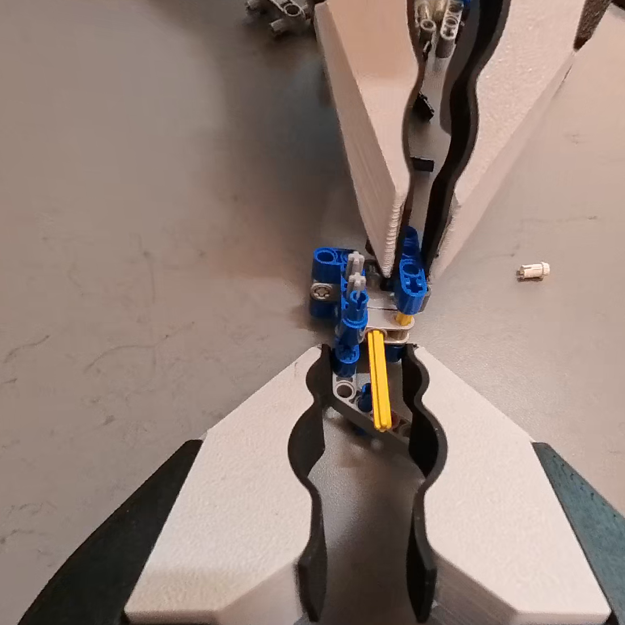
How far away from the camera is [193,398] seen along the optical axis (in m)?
0.154

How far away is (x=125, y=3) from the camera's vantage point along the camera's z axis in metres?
0.238

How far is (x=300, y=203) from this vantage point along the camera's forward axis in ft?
0.621

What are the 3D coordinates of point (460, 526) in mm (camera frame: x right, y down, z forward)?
(25, 35, 67)

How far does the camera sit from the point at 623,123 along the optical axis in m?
0.206

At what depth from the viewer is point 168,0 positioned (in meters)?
0.239

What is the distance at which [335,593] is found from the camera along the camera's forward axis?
0.406 feet

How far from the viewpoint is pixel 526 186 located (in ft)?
0.628

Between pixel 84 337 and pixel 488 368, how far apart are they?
0.139m

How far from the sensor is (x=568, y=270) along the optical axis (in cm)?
17.2

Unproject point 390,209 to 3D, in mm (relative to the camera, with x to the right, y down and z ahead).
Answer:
(22, -25, 125)

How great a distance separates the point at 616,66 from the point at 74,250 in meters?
0.249

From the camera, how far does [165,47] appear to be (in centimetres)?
22.6

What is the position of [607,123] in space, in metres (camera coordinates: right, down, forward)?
(0.133, -0.081, 0.206)
